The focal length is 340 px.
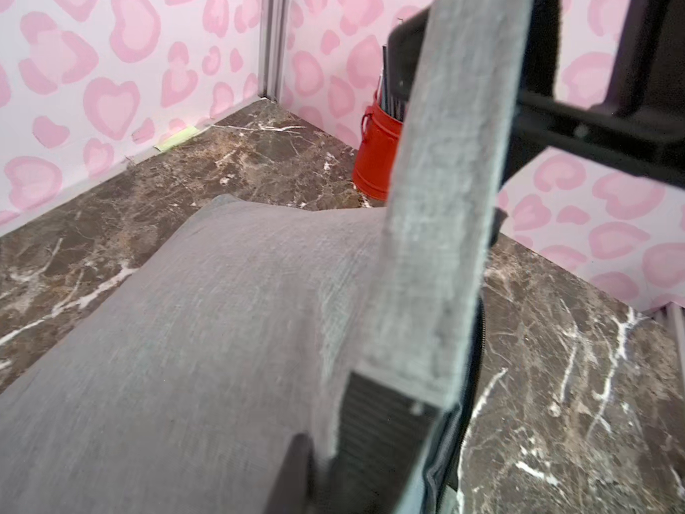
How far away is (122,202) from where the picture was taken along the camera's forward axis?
385mm

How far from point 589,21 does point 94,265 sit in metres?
0.61

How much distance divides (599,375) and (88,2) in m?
0.68

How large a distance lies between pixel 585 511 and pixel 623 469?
0.231ft

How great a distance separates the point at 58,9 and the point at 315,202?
32.5cm

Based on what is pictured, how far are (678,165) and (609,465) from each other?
39.1 cm

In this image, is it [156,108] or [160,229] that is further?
[156,108]

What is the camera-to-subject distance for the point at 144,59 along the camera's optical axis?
40.9cm

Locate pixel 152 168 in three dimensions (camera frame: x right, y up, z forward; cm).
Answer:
(-25.3, 11.0, 43.0)

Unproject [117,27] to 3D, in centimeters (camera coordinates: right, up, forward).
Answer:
(-25.5, 24.3, 36.4)

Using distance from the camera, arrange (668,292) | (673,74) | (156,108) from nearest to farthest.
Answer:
1. (673,74)
2. (156,108)
3. (668,292)

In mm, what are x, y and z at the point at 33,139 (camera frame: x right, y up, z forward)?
(-336, 119, 341)

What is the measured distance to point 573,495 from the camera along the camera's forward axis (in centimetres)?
31.8

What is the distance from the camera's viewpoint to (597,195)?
0.50 meters

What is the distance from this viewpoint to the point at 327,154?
0.54m

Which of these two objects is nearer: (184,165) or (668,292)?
(184,165)

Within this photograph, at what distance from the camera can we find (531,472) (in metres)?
0.32

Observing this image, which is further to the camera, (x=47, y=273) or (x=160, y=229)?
(x=160, y=229)

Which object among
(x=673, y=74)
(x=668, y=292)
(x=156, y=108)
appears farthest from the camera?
(x=668, y=292)

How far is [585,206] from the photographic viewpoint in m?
0.52

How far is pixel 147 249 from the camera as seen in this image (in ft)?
1.17

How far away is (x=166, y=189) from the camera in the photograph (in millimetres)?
413
